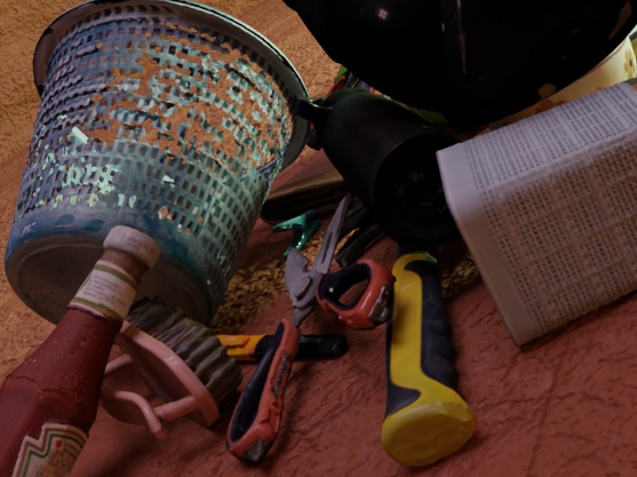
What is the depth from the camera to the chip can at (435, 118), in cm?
96.2
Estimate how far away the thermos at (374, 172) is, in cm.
69.8
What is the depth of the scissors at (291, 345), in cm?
61.7
